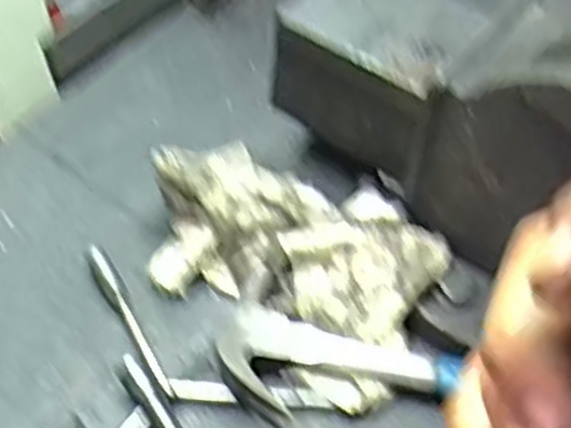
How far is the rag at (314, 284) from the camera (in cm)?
64.3
